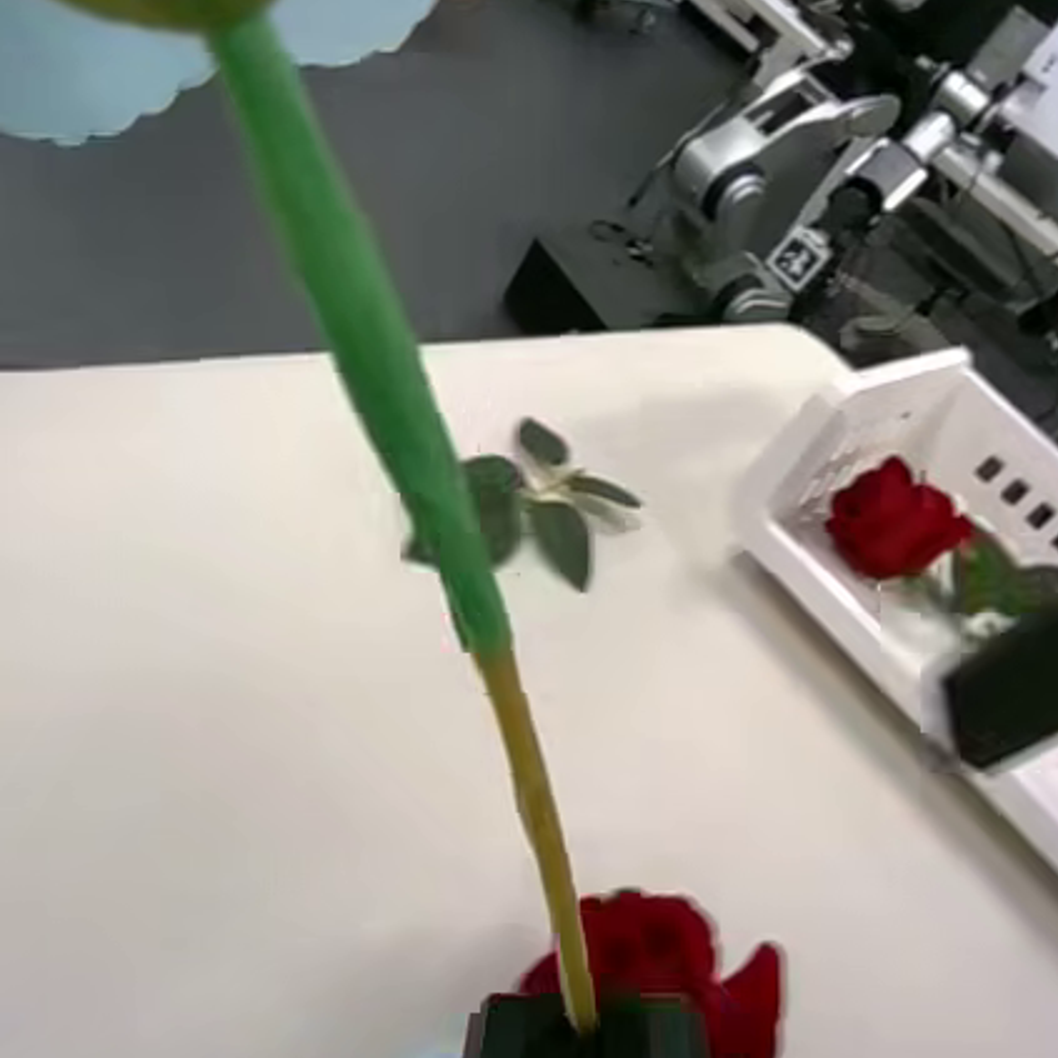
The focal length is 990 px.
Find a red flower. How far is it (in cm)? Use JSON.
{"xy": [876, 523], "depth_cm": 61.9}
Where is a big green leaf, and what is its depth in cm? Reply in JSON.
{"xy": [556, 529], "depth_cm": 52.2}
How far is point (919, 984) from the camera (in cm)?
43.2
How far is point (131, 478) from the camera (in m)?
0.41
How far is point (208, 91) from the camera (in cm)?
237.6
